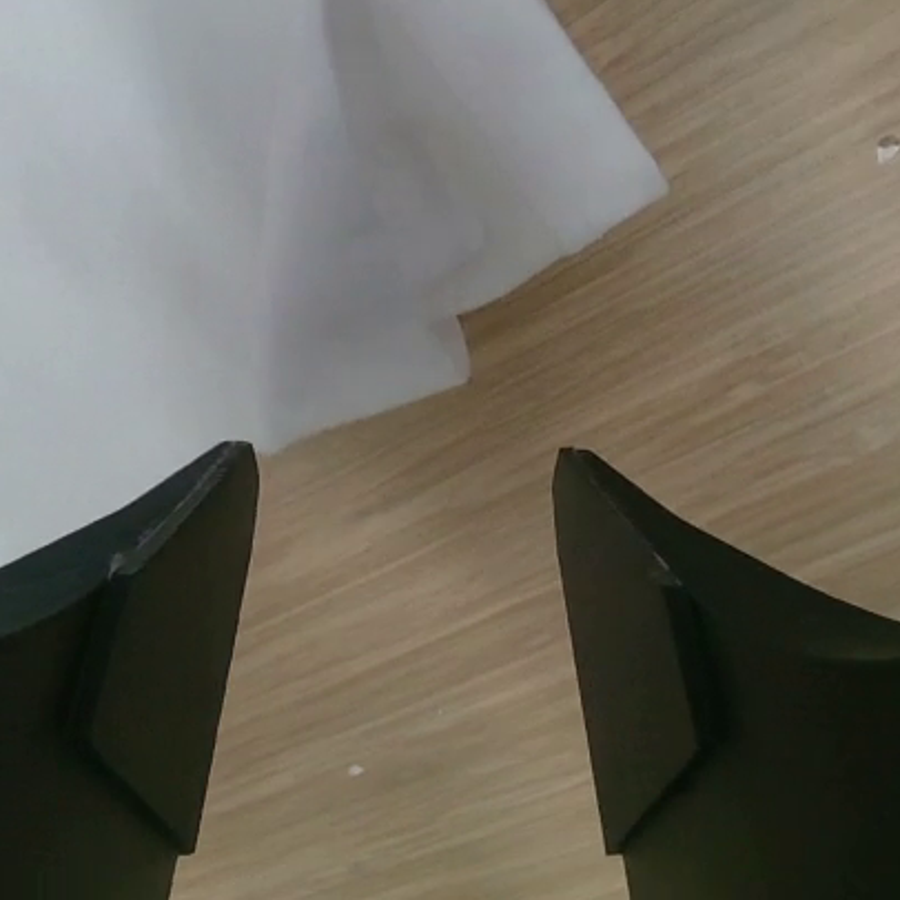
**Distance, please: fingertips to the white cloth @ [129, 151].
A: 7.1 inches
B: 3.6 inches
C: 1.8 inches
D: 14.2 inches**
B

